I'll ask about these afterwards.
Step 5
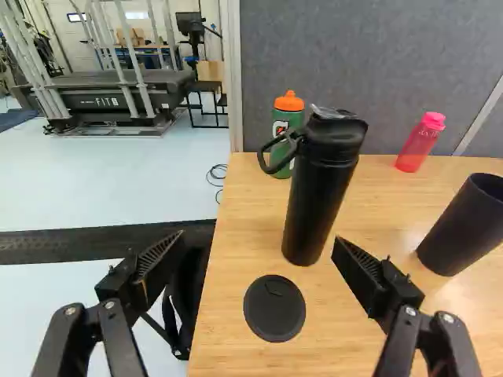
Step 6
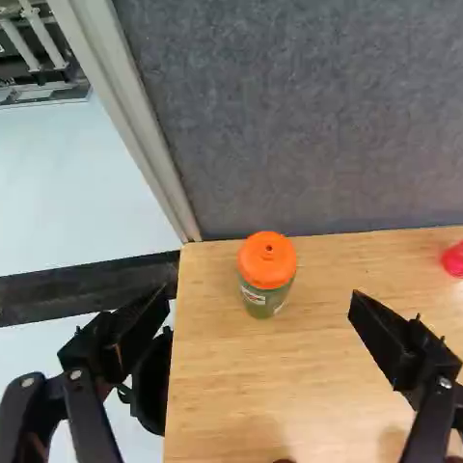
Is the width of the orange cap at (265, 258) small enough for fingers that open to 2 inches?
no

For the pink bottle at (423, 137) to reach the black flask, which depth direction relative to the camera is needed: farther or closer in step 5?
closer

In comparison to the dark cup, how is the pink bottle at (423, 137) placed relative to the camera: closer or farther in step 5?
farther

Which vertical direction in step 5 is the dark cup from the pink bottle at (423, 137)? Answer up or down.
down

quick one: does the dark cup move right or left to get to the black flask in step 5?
left

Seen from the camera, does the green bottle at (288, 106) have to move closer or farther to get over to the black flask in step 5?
closer

